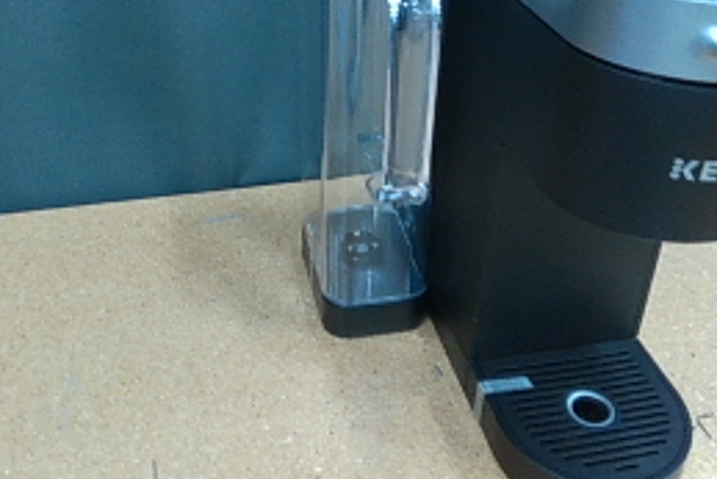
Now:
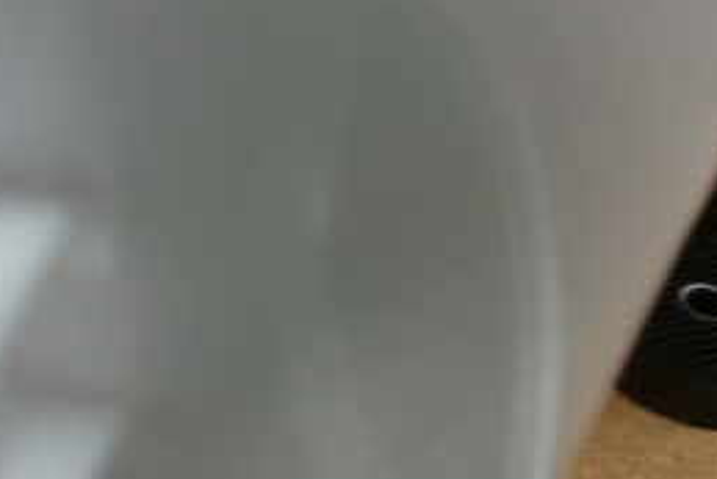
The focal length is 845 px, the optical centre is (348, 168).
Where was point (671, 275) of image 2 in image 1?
[560, 382]
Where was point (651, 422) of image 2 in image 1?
out of view
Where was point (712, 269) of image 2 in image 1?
[597, 378]
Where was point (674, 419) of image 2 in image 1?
out of view
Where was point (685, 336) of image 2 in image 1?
[568, 440]
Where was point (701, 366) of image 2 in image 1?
[578, 469]
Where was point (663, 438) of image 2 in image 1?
out of view
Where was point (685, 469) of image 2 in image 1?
out of view
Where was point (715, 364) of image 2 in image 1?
[590, 467]
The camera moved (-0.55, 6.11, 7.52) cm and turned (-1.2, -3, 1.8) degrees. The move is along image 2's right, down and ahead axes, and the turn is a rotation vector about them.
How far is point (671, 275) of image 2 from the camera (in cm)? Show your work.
In image 1: (560, 382)
Lens distortion: small
With the camera's turn undone = (560, 382) rotated by (1.2, 3, -1.8) degrees = (613, 359)
Disparity in y = 359 − 275 = 84 px
Pixels from centre = 359 − 168 = 191 px
Depth = (focal length × move down − pixels from centre × move ahead) ÷ disparity = (845 × 6.11 − 191 × 7.52) ÷ 84 = (5162.95 − 1436.32) ÷ 84 = 3726.63 ÷ 84 = 44.4 cm
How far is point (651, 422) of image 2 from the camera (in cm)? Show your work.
In image 1: out of view, so can't triangulate
Depth ≈ 40.4 cm
